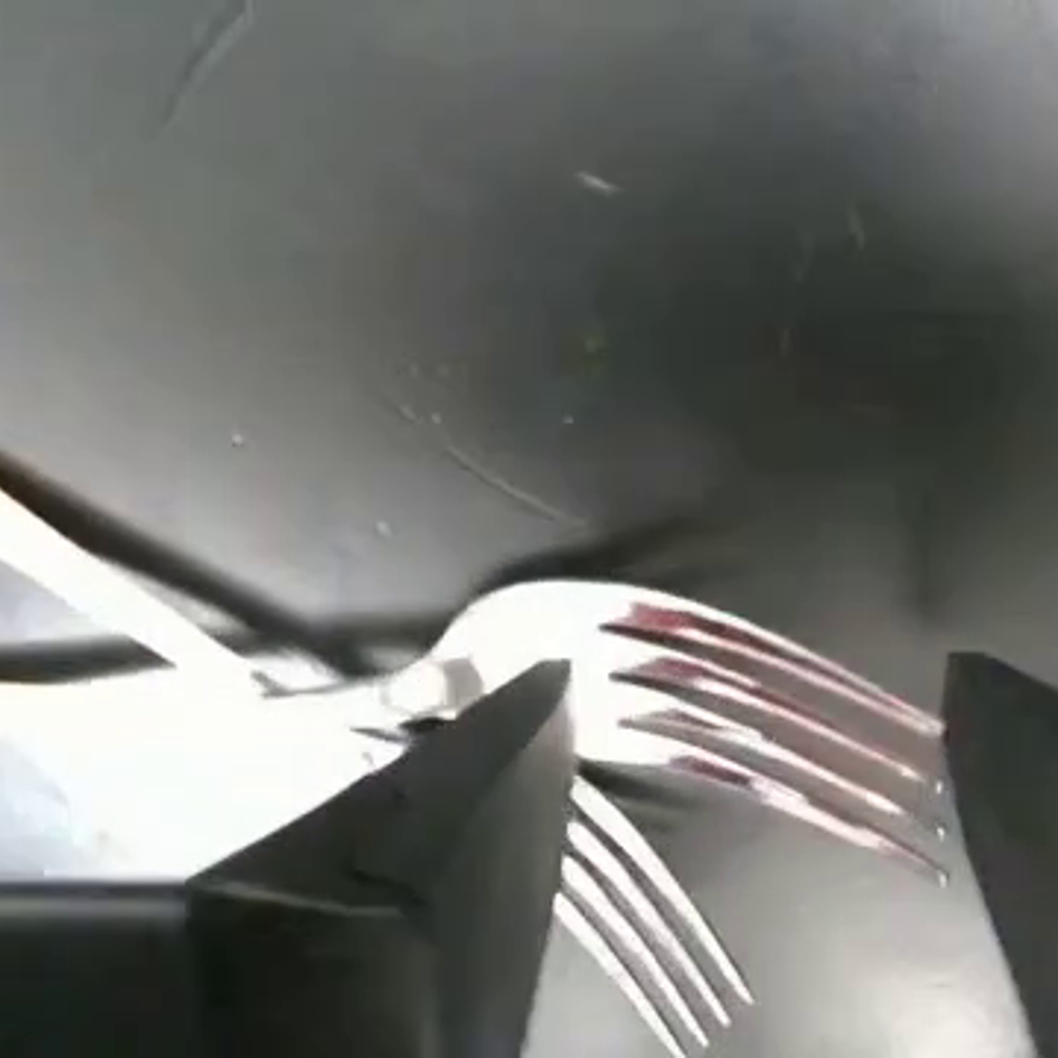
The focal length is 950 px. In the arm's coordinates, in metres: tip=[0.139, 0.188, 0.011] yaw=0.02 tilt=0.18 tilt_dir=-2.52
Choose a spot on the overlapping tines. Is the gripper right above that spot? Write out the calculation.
Overlapping tines: pixel (686, 721)
Where the gripper would land: (768, 629)
Gap right in the image: about -0.010 m
Gap up in the image: about -0.015 m
Image right, in the arm's axes = (cos(yaw), sin(yaw)) = (cos(0.02), sin(0.02)) = (1.000, 0.020)
Image up, in the arm's axes = (-sin(yaw), cos(yaw)) = (-0.020, 1.000)
Move = gap right * image right + gap up * image up = -0.010 * (1.000, 0.020) + (-0.015) * (-0.020, 1.000) = (-0.010, -0.015) m
New position = tip + move = (0.139, 0.188) + (-0.010, -0.015) = (0.129, 0.173) m
Distance to move = sqrt((-0.010)^2 + (-0.015)^2) = 0.018 m
Lined up (within 0.02 m)? 0.018 < 0.02, so yes
